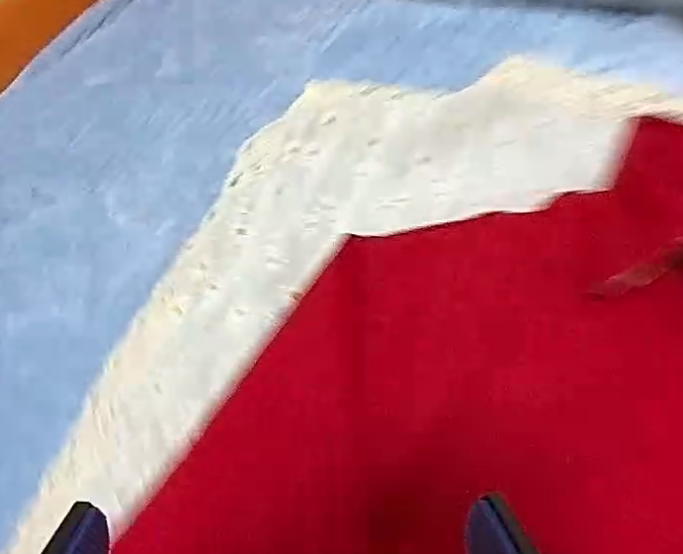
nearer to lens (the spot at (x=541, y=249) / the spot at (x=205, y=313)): spot at (x=541, y=249)
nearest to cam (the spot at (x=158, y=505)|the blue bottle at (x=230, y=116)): Not in the image.
